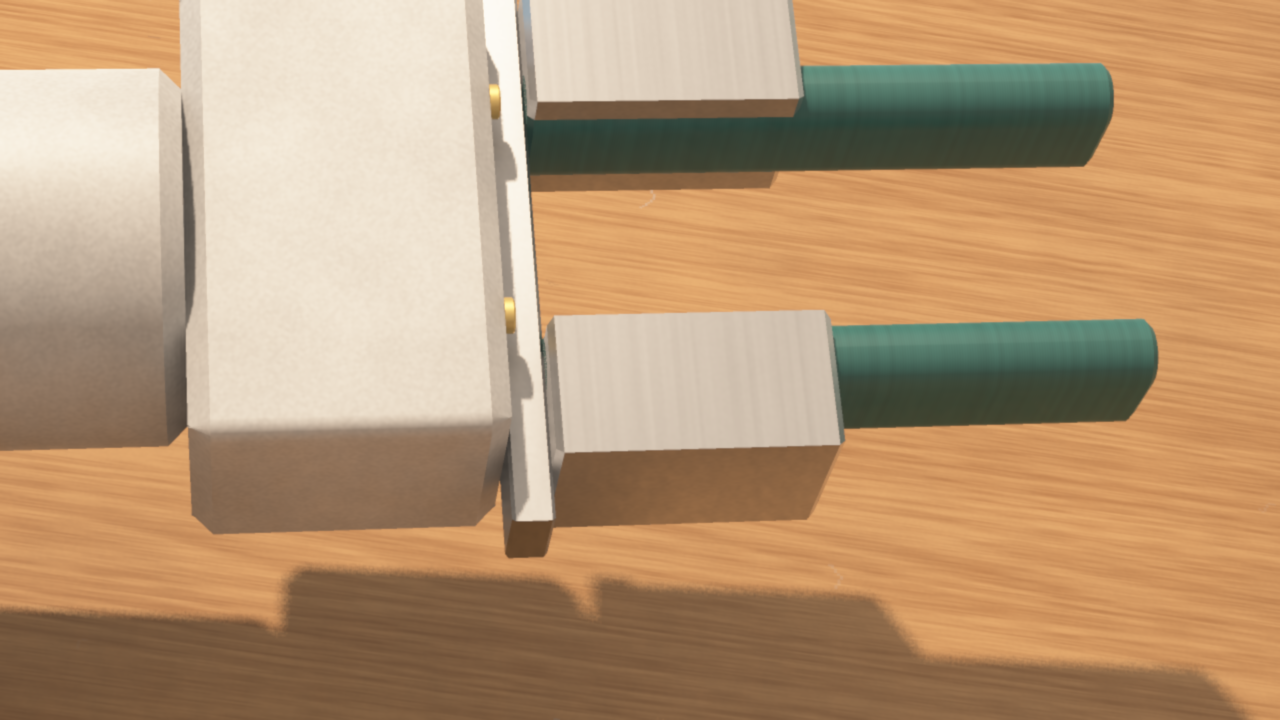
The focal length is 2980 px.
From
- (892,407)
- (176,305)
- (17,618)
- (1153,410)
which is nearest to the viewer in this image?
(176,305)

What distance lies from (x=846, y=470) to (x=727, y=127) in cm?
11.5

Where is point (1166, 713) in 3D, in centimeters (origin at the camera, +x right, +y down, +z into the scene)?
(8.8, 5.9, 50.0)

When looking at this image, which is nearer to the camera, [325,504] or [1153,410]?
[325,504]

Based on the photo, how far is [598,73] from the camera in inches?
16.94

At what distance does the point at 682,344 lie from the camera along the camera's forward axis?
0.41 metres

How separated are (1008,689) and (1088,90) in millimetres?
110

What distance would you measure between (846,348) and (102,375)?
10.3cm

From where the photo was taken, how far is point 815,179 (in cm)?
60.7

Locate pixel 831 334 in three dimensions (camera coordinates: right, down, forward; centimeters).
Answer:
(2.7, -0.4, 41.7)

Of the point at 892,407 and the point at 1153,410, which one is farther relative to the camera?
the point at 1153,410

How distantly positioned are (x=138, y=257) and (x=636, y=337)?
0.226 feet

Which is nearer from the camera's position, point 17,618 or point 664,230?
point 17,618

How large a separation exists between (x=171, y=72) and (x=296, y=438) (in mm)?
220

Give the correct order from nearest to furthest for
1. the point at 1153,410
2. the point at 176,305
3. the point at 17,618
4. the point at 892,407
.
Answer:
the point at 176,305 → the point at 892,407 → the point at 17,618 → the point at 1153,410

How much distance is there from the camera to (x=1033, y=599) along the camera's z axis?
20.35 inches

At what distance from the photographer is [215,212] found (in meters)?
0.41

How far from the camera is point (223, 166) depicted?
41.1 cm

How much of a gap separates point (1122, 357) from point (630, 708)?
106 mm

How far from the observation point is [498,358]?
15.96 inches

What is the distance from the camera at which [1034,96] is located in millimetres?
442

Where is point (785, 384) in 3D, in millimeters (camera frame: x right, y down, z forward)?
(20, 3, 412)

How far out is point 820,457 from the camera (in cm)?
41.3
